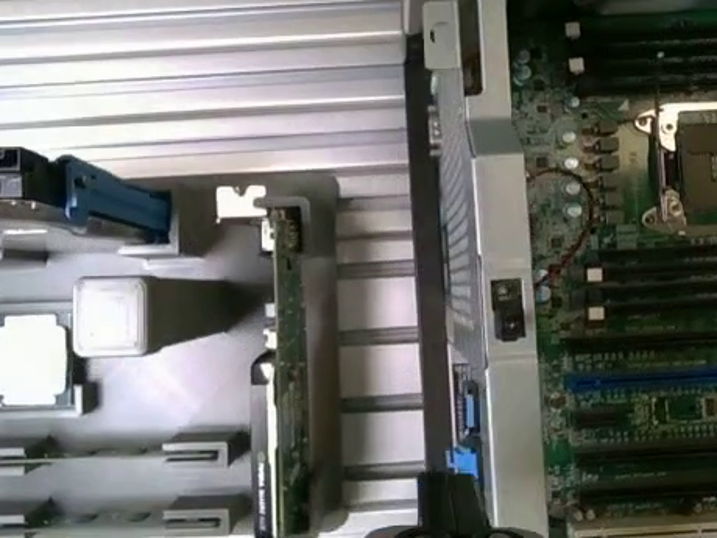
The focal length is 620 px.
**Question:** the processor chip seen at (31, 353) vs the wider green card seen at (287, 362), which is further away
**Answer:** processor chip

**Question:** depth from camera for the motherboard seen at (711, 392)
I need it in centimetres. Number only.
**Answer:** 33.4

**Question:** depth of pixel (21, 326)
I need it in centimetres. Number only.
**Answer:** 35.7

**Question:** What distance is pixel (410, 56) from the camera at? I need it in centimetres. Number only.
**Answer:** 34.3

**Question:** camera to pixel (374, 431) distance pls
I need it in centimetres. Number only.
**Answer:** 36.5

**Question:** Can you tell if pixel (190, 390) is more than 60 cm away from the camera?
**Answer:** no

